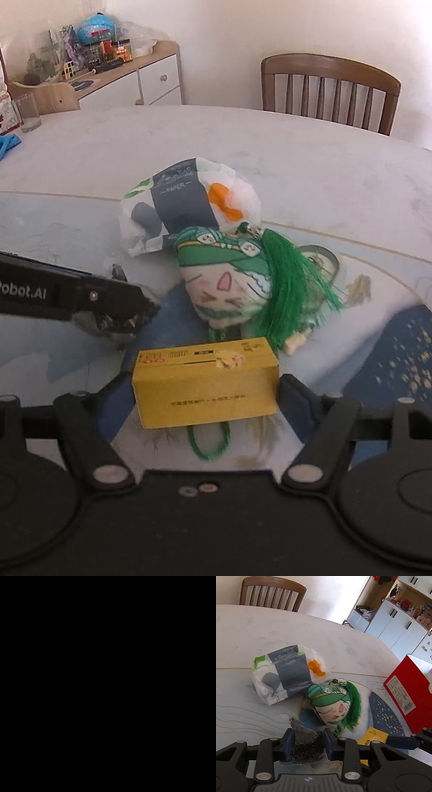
What's the z-distance of the green-haired plush doll near <336, 706> from the camera?
=> about 209 mm
How far away from the viewer does the wooden chair near <271, 593> sit?
=> about 901 mm
Could you estimate how far the red box near <418, 692> is from the camera?
=> about 309 mm
Is distance camera to the spot at pixel <410, 701> smaller than 170 mm?
=> no
Calculate the distance from the red box near <418, 692> to the spot at pixel <310, 619>.
=> about 409 mm
